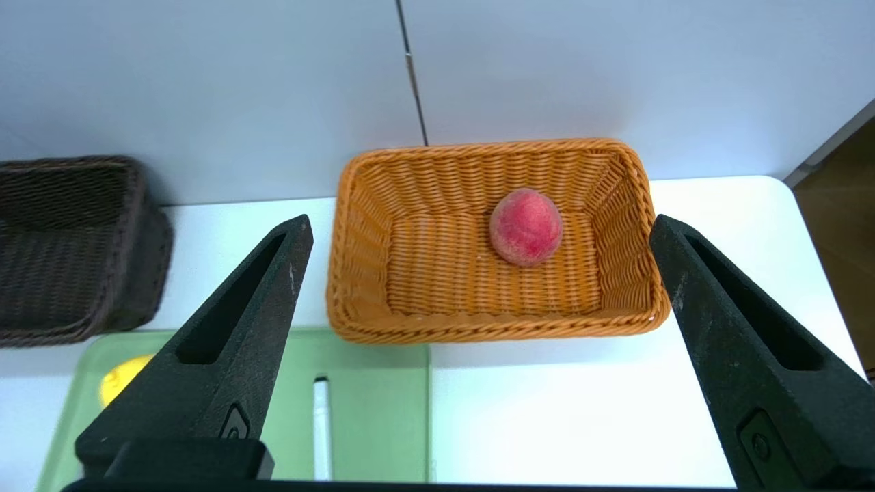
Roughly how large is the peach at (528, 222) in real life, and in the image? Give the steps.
Real span ≈ 7.1 cm
Endpoints: (505, 259), (546, 197)
Span in the image = √((546 − 505)² + (259 − 197)²) = 74 px
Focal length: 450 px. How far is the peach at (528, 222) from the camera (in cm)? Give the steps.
Depth = focal length × real span ÷ span in the image = 450 × 7.1 ÷ 74 = 43.2 cm
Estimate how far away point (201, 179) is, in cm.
51.1
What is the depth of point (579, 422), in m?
0.412
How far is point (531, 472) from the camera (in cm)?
39.8
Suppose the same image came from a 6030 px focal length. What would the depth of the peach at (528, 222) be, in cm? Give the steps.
Depth = focal length × real span ÷ span in the image = 6030 × 7.1 ÷ 74 = 578.6 cm
